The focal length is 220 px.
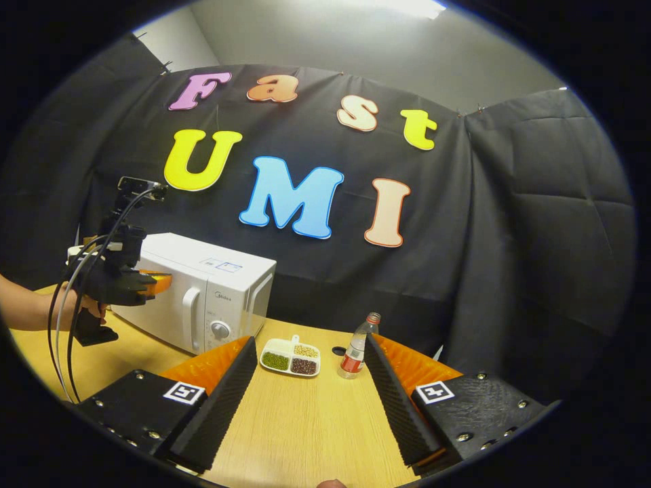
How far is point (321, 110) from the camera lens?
781 millimetres

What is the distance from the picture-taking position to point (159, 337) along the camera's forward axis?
1.206 feet

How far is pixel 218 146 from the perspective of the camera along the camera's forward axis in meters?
0.724

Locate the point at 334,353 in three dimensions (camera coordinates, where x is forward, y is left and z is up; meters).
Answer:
(0.553, -0.032, -0.359)

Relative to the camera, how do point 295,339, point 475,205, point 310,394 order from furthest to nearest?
point 475,205 > point 295,339 > point 310,394

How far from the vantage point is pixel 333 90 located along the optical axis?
0.789 meters

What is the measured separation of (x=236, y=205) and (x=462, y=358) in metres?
1.061

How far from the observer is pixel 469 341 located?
1.875 feet

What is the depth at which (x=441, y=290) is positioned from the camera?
801mm

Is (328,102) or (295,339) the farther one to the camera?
(328,102)

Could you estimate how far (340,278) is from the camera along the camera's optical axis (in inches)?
31.14

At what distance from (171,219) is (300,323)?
2.330ft

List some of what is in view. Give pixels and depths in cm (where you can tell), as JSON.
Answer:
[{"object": "food tray", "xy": [291, 357], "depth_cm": 47.7}, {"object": "microwave", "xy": [202, 291], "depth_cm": 35.0}, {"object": "table", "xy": [310, 434]}, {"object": "bottle", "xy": [355, 353], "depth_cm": 44.2}]

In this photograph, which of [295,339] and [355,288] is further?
[355,288]

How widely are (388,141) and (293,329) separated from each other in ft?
3.013

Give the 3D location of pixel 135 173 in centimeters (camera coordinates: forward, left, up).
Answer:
(65.9, 86.8, 38.1)

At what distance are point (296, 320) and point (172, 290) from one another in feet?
1.740

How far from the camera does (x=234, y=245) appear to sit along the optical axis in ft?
2.468
